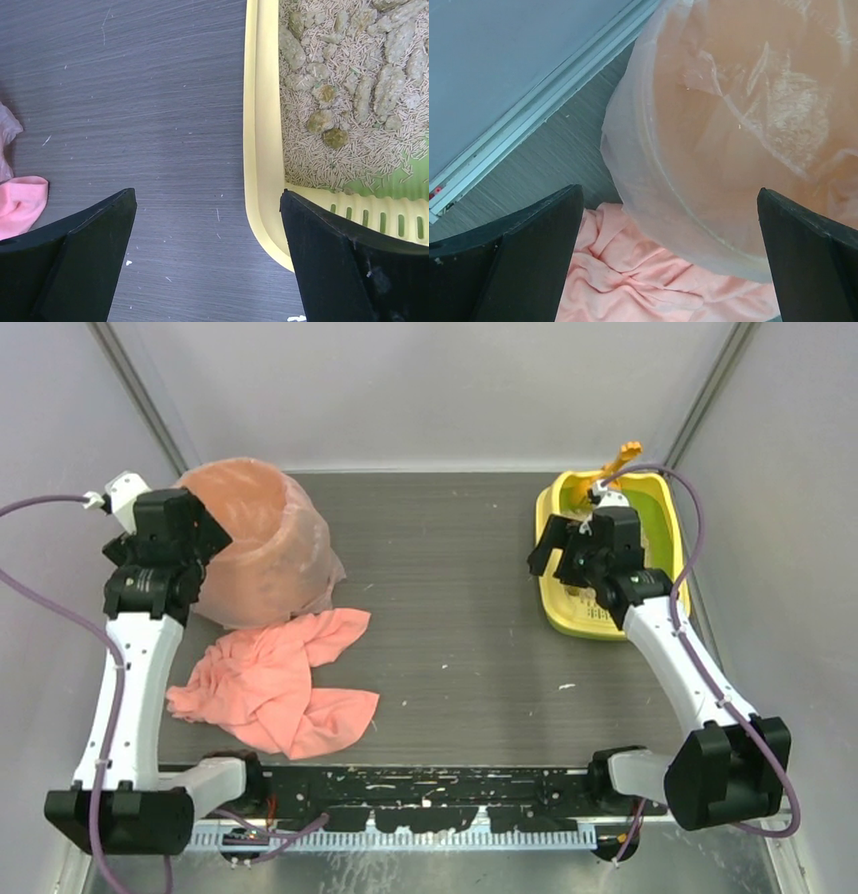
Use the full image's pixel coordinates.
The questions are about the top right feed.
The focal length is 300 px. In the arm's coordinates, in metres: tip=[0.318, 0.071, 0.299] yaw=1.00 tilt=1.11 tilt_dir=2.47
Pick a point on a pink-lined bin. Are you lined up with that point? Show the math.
Pink-lined bin: at (671, 193)
Spot straight below the gripper: (630, 212)
Offset right in the image ≈ 0.010 m
Offset up in the image ≈ 0.004 m
Image right, in the arm's axes = (cos(yaw), sin(yaw)) = (cos(1.00), sin(1.00)) = (0.540, 0.841)
Image up, in the arm's axes = (-sin(yaw), cos(yaw)) = (-0.841, 0.540)
Move = offset right × image right + offset up × image up = 0.010 × (0.540, 0.841) + 0.004 × (-0.841, 0.540) = (0.002, 0.011) m
Goal = tip + move = (0.318, 0.071) + (0.002, 0.011) = (0.320, 0.082) m
Distance to move = √(0.002² + 0.011²) = 0.011 m
Lined up (within 0.02 m)? 0.011 < 0.02, so yes
